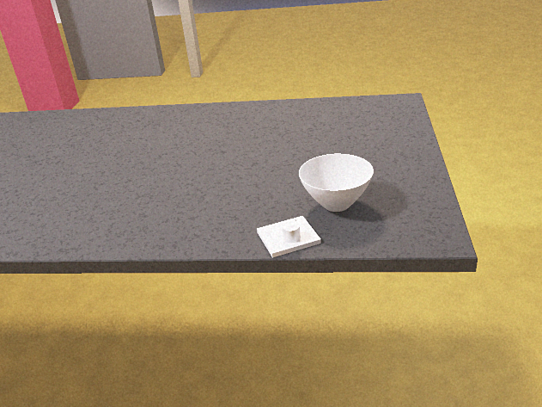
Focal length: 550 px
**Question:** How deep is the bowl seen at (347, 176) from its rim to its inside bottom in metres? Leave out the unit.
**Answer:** 0.07

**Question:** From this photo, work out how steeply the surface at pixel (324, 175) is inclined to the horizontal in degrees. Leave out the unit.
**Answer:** 59

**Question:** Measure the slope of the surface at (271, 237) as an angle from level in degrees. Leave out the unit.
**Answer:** 0

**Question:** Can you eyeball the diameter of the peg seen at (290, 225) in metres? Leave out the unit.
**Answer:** 0.03

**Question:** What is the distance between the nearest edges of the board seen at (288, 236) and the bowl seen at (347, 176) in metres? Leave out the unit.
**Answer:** 0.04

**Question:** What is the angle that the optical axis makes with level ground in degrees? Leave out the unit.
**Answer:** 32

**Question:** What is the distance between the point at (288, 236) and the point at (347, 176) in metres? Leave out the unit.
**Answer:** 0.20

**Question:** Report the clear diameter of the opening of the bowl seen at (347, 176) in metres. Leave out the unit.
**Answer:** 0.13

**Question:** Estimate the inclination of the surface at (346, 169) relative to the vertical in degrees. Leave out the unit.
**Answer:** 28

